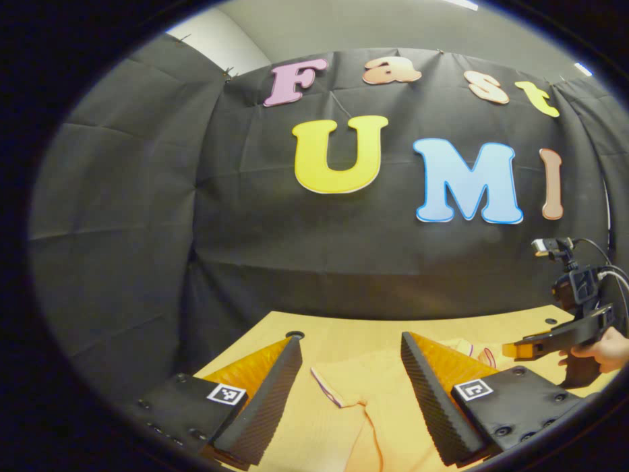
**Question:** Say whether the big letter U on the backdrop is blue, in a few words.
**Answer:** No, it's yellow.

**Question:** Point (181, 327) further away than point (501, 301)? Write 1 for yes and 0 for no.
**Answer:** 1

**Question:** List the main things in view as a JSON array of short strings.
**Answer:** ["colored letters", "black cloth backdrop", "wooden table", "light orange garment", "gripper jaws", "hand-held gripper", "hand"]

**Question:** delta depth point (294, 296) vs point (421, 293)? Use a full sentence.
**Answer:** The additional distance from the camera to point (294, 296), beyond point (421, 293), is 14.1 cm.

**Question:** how far away is the black cloth wall seen at (321, 263) from the camera in this shot
Use a full sentence.
**Answer:** In this image, the depth of the black cloth wall seen at (321, 263) is roughly 73.0 cm.

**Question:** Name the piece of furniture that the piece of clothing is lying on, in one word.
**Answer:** Table

